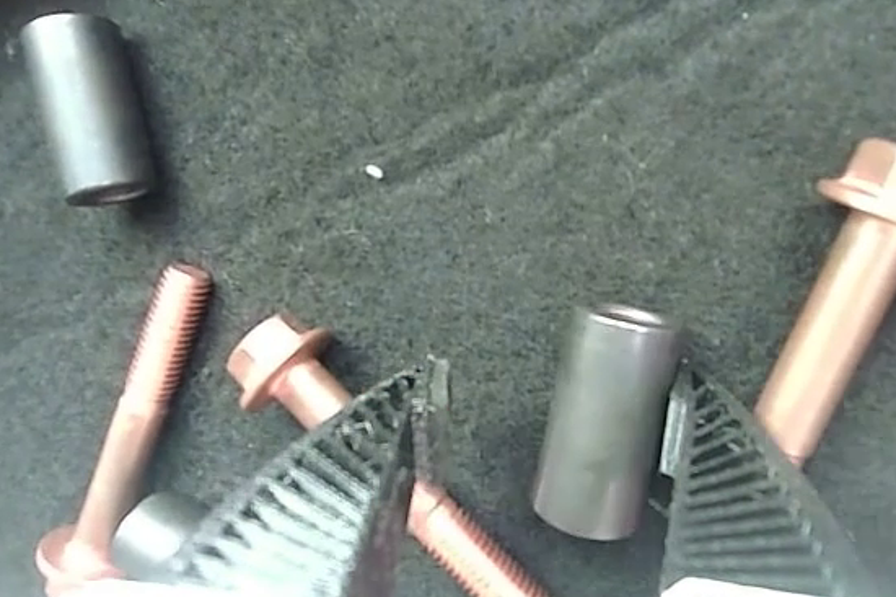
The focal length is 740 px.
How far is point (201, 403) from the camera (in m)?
0.159
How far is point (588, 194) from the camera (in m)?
0.129
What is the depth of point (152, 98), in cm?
15.7
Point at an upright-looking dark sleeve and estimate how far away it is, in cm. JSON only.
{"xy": [610, 420], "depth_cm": 11.8}
